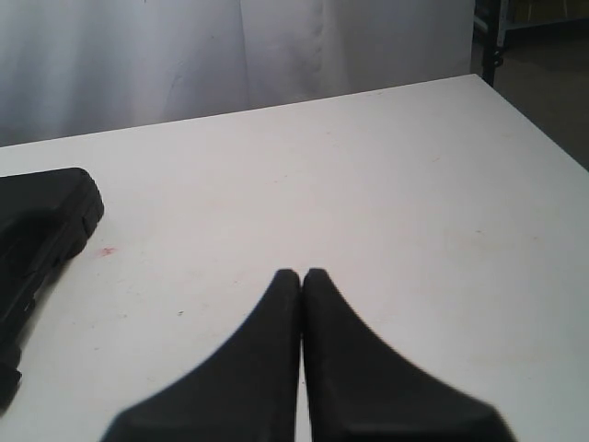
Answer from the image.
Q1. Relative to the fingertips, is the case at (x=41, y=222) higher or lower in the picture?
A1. higher

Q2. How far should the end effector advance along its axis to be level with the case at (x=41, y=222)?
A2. 11.2 inches

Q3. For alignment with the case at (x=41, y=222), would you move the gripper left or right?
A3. left

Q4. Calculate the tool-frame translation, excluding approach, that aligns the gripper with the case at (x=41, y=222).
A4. 8.9 inches to the left, 3.5 inches down

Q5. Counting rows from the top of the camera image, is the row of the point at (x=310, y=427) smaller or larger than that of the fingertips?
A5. larger

